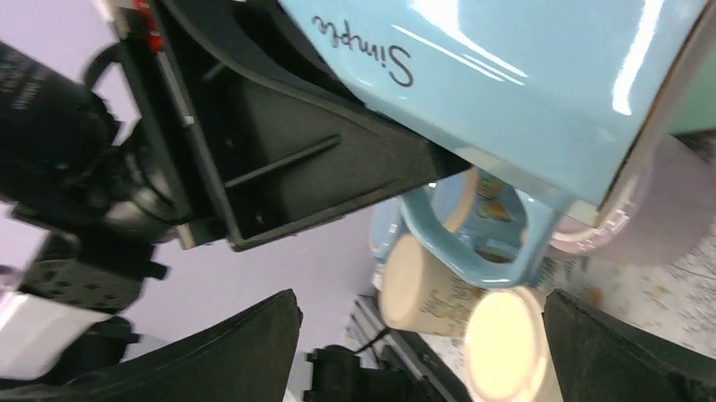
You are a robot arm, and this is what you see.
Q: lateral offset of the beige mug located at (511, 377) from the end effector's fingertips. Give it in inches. right 2.5
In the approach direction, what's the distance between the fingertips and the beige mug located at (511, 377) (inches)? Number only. 1.6
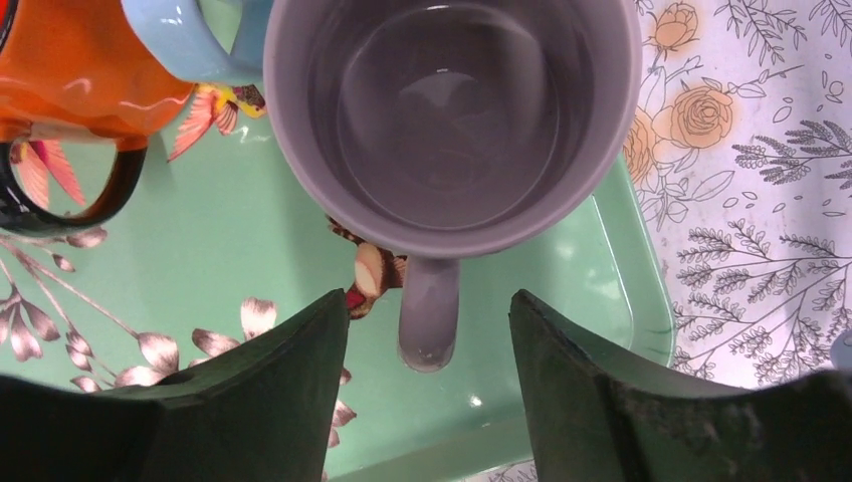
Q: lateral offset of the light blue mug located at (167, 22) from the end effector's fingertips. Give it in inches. left 2.1
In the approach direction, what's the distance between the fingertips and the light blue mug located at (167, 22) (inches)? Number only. 0.5
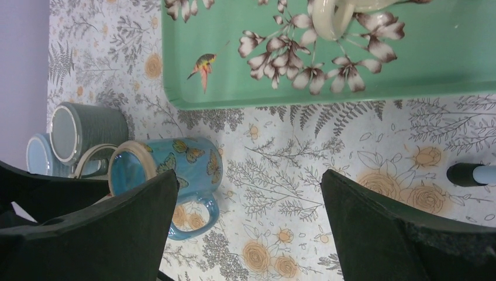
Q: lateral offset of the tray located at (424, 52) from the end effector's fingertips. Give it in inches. right 6.1
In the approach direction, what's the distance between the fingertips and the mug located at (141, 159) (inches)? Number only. 2.8
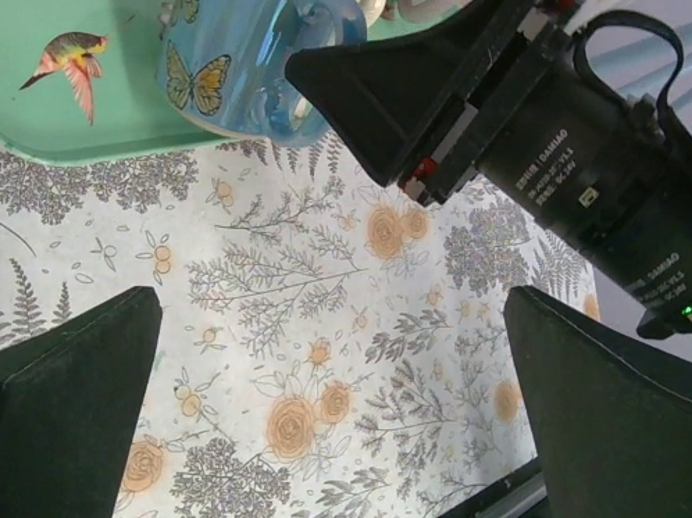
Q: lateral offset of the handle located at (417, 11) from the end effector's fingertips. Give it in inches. right 2.5
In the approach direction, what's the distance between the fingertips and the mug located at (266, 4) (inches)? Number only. 7.1
